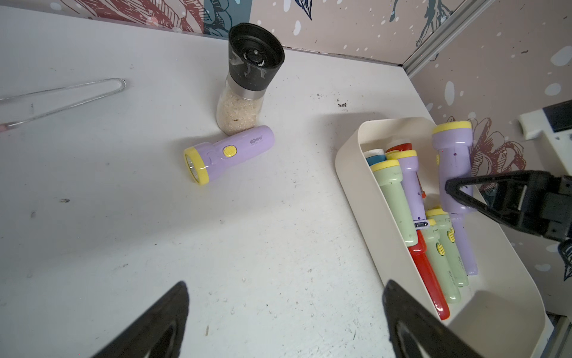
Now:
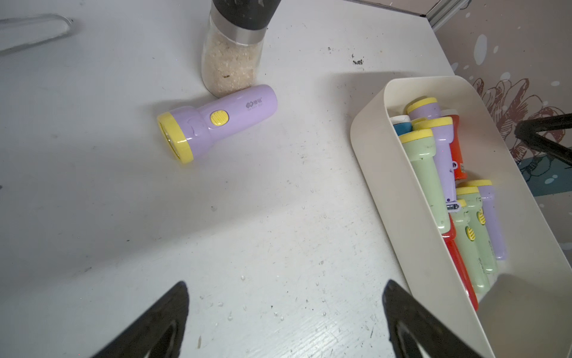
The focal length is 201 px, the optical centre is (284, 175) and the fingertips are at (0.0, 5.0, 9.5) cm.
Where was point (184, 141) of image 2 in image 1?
[204, 168]
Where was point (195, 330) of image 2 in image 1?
[204, 320]
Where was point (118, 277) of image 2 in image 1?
[146, 272]
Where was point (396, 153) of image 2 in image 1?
[369, 179]
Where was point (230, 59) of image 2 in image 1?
[239, 108]
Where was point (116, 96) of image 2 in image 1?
[152, 134]
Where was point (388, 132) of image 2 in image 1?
[361, 163]
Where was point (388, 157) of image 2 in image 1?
[363, 183]
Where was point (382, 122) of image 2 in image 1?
[357, 155]
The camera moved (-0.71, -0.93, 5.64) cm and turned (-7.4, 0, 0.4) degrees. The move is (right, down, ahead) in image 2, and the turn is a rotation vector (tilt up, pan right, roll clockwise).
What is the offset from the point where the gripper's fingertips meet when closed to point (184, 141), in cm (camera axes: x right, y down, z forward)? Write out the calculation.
Same point in image 1: (204, 168)
Lens distortion: small
Corrected for the turn = (204, 168) rotated by (7.4, 0, -0.4) degrees = (203, 142)
Parallax in x = 203 - 184 = 19 px
Pixels from centre = 203 - 284 = -81 px
Depth = (focal length * move right - pixels from centre * move ahead) / parallax = (201 * (-0.71) - (-81) * 5.64) / 19 = (-142.71 - (-456.84)) / 19 = 314.13 / 19 = 16.5 cm
Right of the camera ≈ -8.2 cm
Down from the camera ≈ -2.6 cm
Offset = (right, down, depth) - fingertips = (-8.2, -2.6, 16.5) - (0.0, 5.0, 9.5) = (-8.2, -7.6, 7.0) cm
Between the fingers? no
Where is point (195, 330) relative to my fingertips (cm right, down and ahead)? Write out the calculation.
Same point in image 1: (204, 320)
Lens distortion: small
Corrected for the turn = (204, 320) rotated by (7.4, 0, -0.4) degrees = (211, 284)
Parallax in y = 284 - 330 = -46 px
Pixels from centre = 284 - 175 = 109 px
Depth = (focal length * move down - pixels from centre * move ahead) / parallax = (201 * (-0.93) - 109 * 5.64) / (-46) = (-186.93 - 614.76) / (-46) = -801.69 / (-46) = 17.4 cm
Right of the camera ≈ -7.7 cm
Down from the camera ≈ 12.6 cm
Offset = (right, down, depth) - fingertips = (-7.7, 12.6, 17.4) - (0.0, 5.0, 9.5) = (-7.7, 7.6, 7.9) cm
Between the fingers? no
